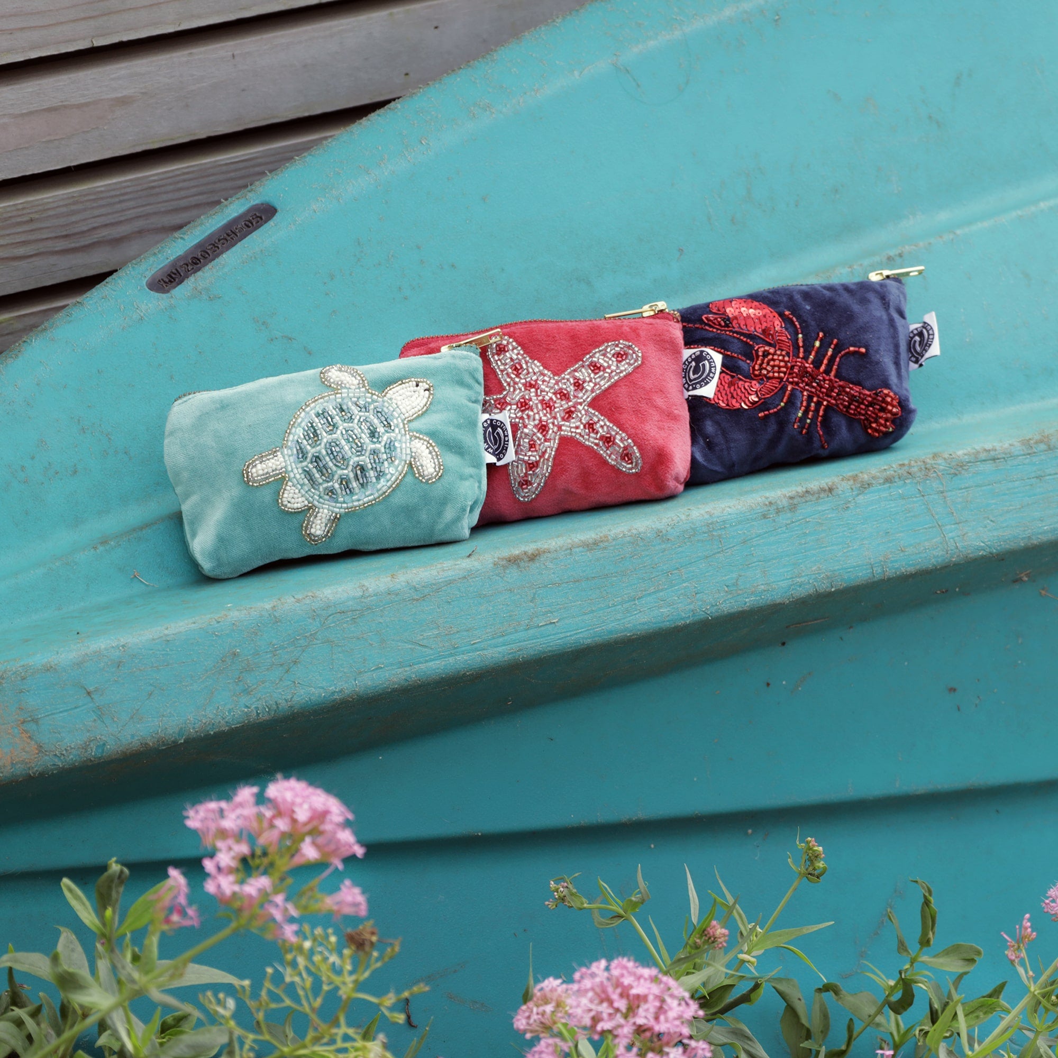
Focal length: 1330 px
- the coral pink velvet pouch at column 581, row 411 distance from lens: 0.620 metres
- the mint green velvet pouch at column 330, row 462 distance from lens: 0.589 metres
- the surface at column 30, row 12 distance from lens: 0.776 metres
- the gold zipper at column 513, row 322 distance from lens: 0.648 metres
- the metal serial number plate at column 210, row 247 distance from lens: 0.662 metres
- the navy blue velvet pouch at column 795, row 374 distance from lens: 0.631 metres
